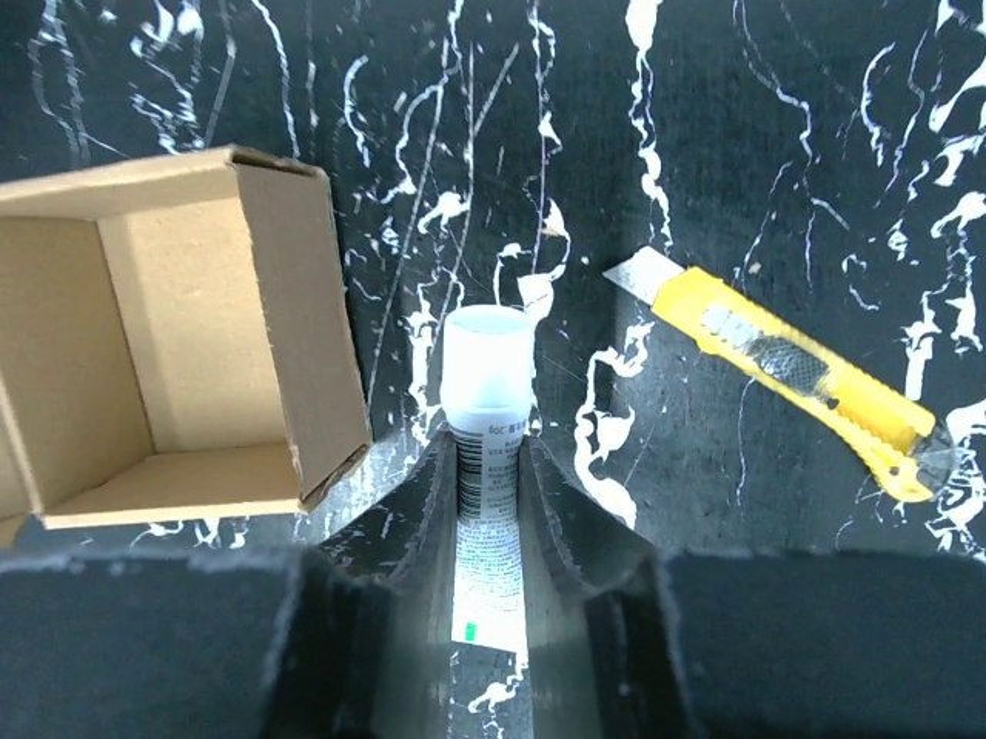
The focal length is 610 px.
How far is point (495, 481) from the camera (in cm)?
13.7
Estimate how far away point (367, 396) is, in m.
0.25
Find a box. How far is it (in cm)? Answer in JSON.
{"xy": [179, 377], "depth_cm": 25.6}
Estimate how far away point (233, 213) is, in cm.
23.8
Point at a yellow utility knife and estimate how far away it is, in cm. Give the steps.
Position in the image: (905, 447)
Opposite edges: (642, 248), (947, 482)
Span in the image = √((947 - 642)² + (482 - 248)²) = 384 px
True span ≈ 14.3 cm
Depth = focal length · true span / span in the image = 610 · 14.3 / 384 = 22.7 cm
